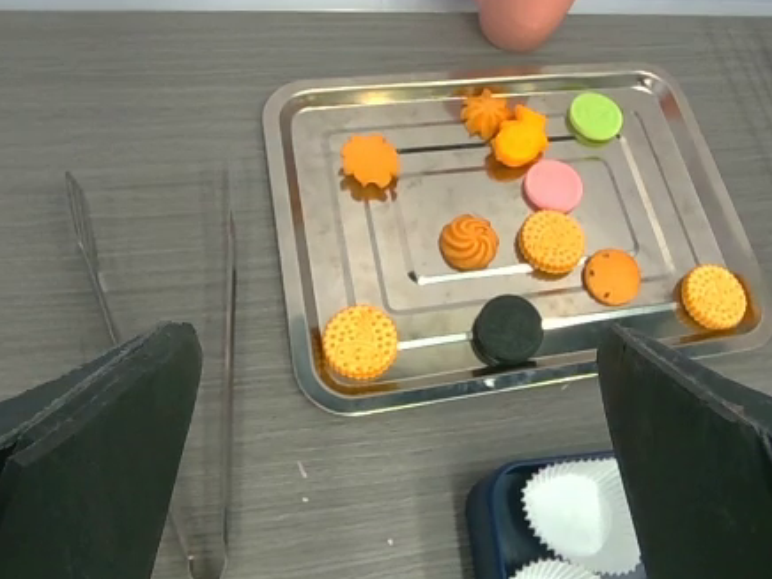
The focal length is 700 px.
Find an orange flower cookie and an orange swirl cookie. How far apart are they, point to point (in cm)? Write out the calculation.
Orange flower cookie: at (549, 241), depth ≈ 49.6 cm
Orange swirl cookie: at (468, 241), depth ≈ 48.4 cm
Gap across the image ≈ 5.9 cm
Depth gap = 49.6 − 48.4 = 1.2 cm
Straight-line distance = √(gap across the image² + depth gap²) = √(5.9² + 1.2²) = 6.0 cm
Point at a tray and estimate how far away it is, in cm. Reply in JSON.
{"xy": [353, 245], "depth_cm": 48.6}
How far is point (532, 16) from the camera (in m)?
0.542
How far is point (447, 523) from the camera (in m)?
0.415
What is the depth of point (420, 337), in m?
0.464
